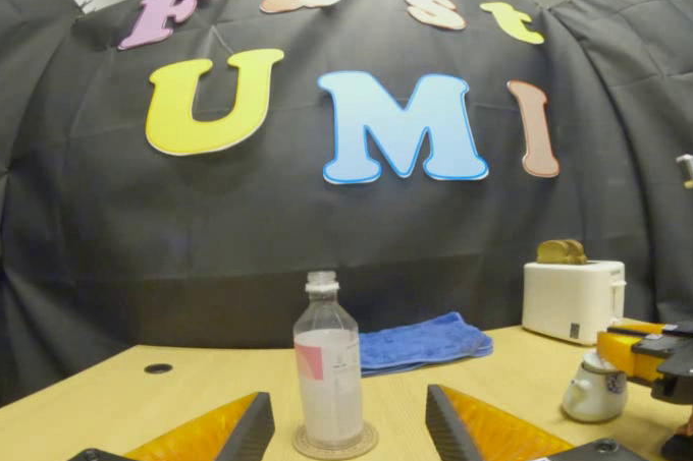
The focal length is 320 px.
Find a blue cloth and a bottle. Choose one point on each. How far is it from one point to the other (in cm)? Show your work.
Blue cloth: at (436, 341), depth ≈ 56.1 cm
Bottle: at (327, 353), depth ≈ 28.0 cm
Offset in the image plane ≈ 20.6 cm
Depth offset = 56.1 - 28.0 = 28.1 cm
Total distance = √(offset in the image plane² + depth offset²) = √(20.6² + 28.1²) = 34.8 cm
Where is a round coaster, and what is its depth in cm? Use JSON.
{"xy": [310, 450], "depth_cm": 28.6}
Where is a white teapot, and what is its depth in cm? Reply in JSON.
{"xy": [595, 399], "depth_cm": 22.5}
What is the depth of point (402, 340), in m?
0.585
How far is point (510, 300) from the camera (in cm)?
67.7
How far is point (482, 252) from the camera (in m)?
0.668
